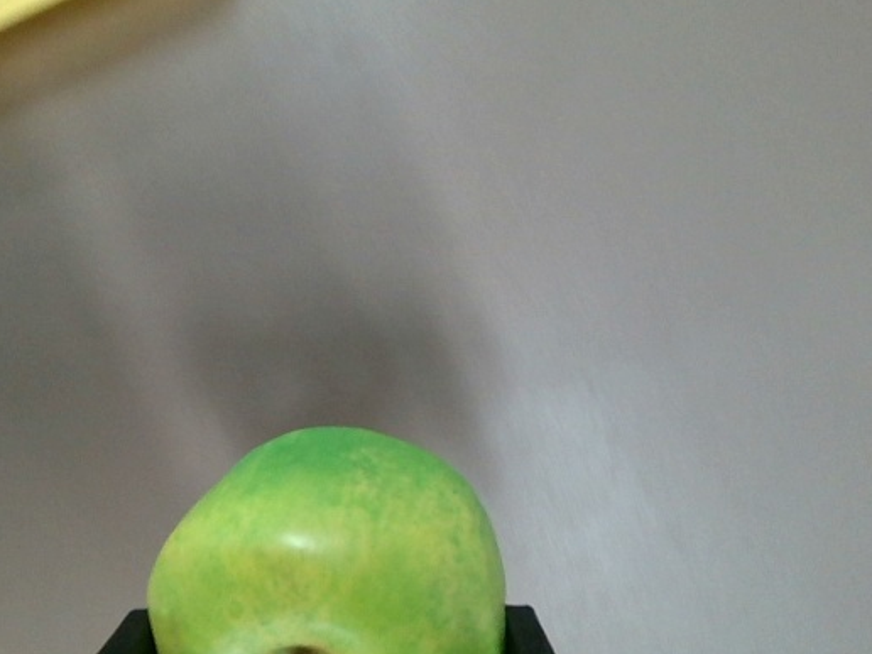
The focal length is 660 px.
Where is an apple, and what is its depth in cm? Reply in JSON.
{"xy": [325, 597], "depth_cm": 11.3}
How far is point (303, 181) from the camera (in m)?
0.290
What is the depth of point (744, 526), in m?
0.269
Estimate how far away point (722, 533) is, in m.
0.270
